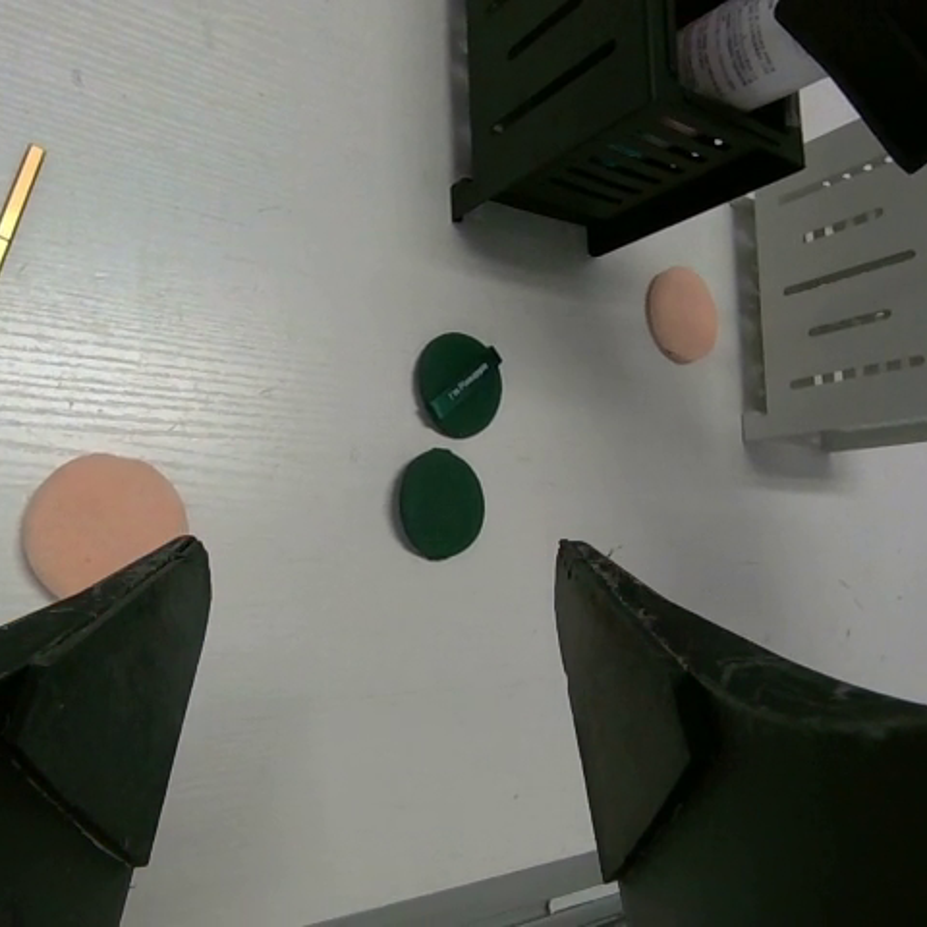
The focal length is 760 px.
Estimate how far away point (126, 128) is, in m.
0.308
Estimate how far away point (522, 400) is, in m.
0.408
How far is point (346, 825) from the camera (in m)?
0.330
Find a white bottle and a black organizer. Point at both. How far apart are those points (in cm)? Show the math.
White bottle: pixel (740, 58), depth ≈ 30.5 cm
Black organizer: pixel (589, 136), depth ≈ 31.6 cm
Offset across the image ≈ 6.5 cm
Depth offset = 31.6 - 30.5 = 1.1 cm
Total distance = sqrt(offset across the image^2 + depth offset^2) = sqrt(6.5^2 + 1.1^2) = 6.6 cm
